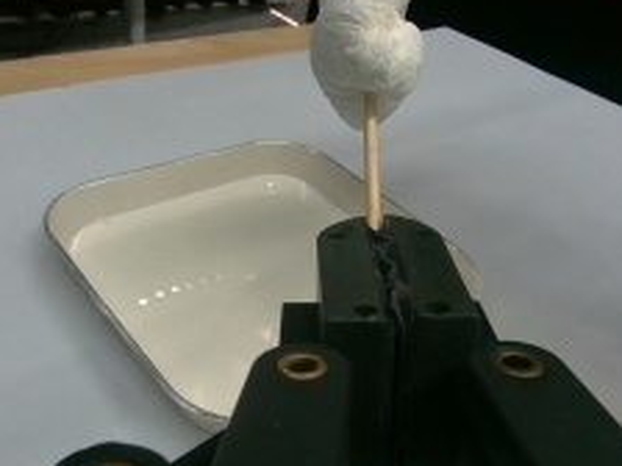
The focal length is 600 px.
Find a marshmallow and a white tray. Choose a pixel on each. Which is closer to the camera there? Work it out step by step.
Marshmallow: at (367, 45), depth ≈ 13.7 cm
White tray: at (184, 237), depth ≈ 28.0 cm
Depths: 13.7 < 28.0
Closer to the camera: marshmallow
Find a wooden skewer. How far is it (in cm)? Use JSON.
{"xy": [370, 95], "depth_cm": 14.9}
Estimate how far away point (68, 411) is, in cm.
20.0
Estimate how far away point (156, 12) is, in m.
2.151
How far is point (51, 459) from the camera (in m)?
0.186
